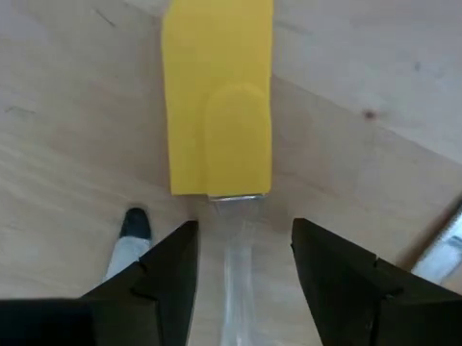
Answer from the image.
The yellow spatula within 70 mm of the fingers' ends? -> Yes
